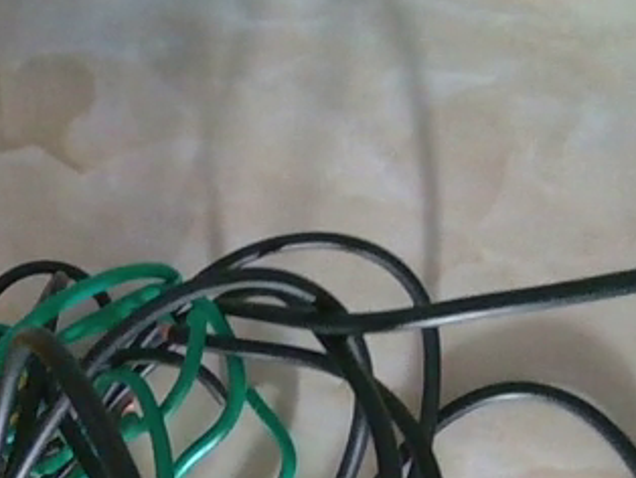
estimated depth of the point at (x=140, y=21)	19.0 centimeters
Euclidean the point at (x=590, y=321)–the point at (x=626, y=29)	5.4 centimeters
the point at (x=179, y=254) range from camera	18.0 centimeters
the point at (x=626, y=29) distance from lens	15.9 centimeters
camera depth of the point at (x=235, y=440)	17.1 centimeters
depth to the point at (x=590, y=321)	15.5 centimeters
